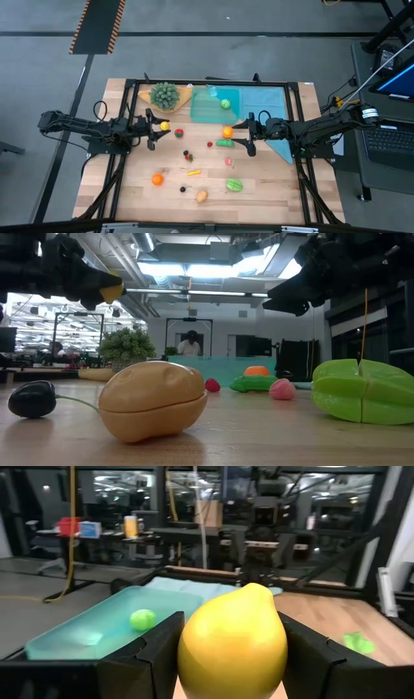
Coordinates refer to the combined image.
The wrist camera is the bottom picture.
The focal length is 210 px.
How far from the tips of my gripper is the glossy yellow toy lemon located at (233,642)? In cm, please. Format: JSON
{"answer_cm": 4.0}

